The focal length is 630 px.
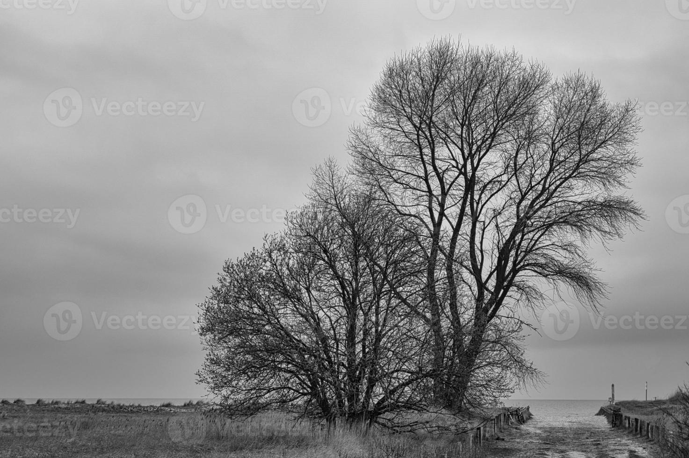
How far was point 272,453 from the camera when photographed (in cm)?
1734

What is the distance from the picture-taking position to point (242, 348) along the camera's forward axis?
1959 centimetres

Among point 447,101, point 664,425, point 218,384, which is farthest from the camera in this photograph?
point 447,101

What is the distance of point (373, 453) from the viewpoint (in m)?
17.5

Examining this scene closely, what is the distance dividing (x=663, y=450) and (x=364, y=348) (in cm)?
936

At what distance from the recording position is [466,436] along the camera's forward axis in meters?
22.8

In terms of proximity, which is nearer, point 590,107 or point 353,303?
point 353,303

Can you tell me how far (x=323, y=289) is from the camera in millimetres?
20734

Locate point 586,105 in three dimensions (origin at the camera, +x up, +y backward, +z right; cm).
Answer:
(593, -3052, 1165)

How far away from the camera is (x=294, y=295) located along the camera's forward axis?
20219 mm

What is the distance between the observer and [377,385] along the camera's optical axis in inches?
795

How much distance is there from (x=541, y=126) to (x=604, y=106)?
3.22 meters

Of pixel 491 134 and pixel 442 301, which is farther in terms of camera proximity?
pixel 491 134

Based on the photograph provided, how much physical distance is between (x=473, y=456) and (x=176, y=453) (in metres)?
8.48

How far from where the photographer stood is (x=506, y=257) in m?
29.9

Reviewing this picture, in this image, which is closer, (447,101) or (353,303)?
(353,303)

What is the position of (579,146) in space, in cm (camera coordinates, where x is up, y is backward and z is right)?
(387, -2989, 1108)

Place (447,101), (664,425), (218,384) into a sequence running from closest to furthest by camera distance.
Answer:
(218,384) < (664,425) < (447,101)

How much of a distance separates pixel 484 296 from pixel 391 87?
10640mm

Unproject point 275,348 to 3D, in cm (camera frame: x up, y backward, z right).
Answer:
(-369, -1958, -214)

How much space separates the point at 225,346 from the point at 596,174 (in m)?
19.9

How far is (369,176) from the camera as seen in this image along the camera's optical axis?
30328 mm

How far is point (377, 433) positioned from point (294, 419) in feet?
8.87
